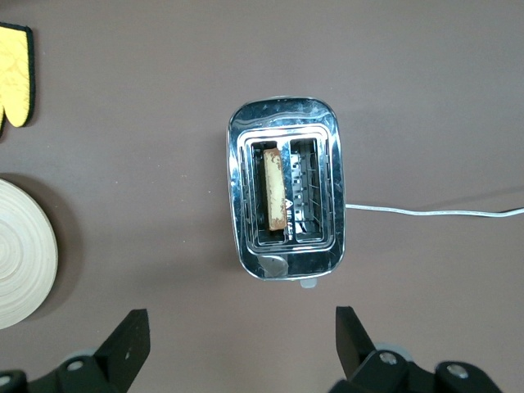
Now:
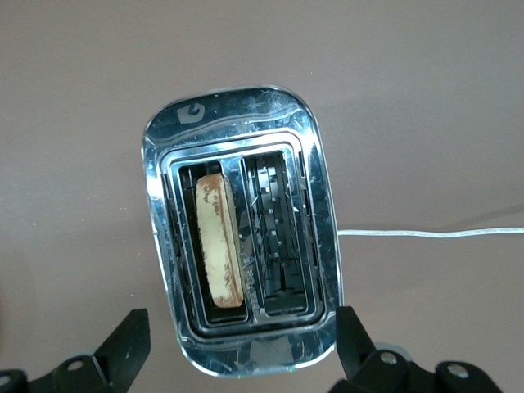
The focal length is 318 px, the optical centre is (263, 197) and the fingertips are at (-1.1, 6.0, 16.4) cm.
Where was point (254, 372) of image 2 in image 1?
[285, 277]
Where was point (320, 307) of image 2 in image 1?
[331, 238]
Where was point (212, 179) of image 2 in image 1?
[275, 150]
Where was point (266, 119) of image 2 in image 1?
[308, 117]
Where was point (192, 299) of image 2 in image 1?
[251, 227]
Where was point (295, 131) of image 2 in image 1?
[325, 126]
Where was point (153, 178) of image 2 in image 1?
[234, 148]
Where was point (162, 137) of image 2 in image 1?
[243, 122]
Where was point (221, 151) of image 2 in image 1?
[278, 135]
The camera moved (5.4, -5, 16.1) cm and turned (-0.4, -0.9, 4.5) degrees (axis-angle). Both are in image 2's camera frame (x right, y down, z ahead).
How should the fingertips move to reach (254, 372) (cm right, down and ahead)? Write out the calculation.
Same point in image 1: (285, 277)
Lens distortion: small
Corrected for the turn = (285, 277) rotated by (0.4, 0.9, -4.5) degrees = (296, 273)
Disparity in y = 273 - 372 = -99 px
Pixels from centre = 273 - 197 = 76 px
Depth = (focal length * move down - pixels from centre * move ahead) / disparity = (318 * (-5) - 76 * 16.1) / (-99) = (-1590 - 1223.6) / (-99) = -2813.6 / (-99) = 28.4 cm
Right of the camera = (x - centre x) * depth / focal length = (254 - 263) * 28.4 / 318 = -0.8 cm
Down from the camera = (y - centre y) * depth / focal length = (372 - 197) * 28.4 / 318 = 15.6 cm
From the fingertips = (right, down, depth) - fingertips = (-0.8, 15.6, 28.4) - (-1.1, 6.0, 16.4) = (0.3, 9.6, 12.0) cm
Is that point where the fingertips would close? no
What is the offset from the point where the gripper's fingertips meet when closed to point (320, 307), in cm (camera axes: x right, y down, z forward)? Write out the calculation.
Same point in image 1: (331, 238)
Lens distortion: small
Corrected for the turn = (331, 238) rotated by (0.4, 0.9, -4.5) degrees = (339, 230)
Disparity in y = 230 - 307 = -77 px
Pixels from centre = 230 - 197 = 33 px
Depth = (focal length * move down - pixels from centre * move ahead) / disparity = (318 * (-5) - 33 * 16.1) / (-77) = (-1590 - 531.3) / (-77) = -2121.3 / (-77) = 27.5 cm
Right of the camera = (x - centre x) * depth / focal length = (320 - 263) * 27.5 / 318 = 4.9 cm
Down from the camera = (y - centre y) * depth / focal length = (307 - 197) * 27.5 / 318 = 9.5 cm
From the fingertips = (right, down, depth) - fingertips = (4.9, 9.5, 27.5) - (-1.1, 6.0, 16.4) = (6.0, 3.5, 11.1) cm
Is that point where the fingertips would close? no
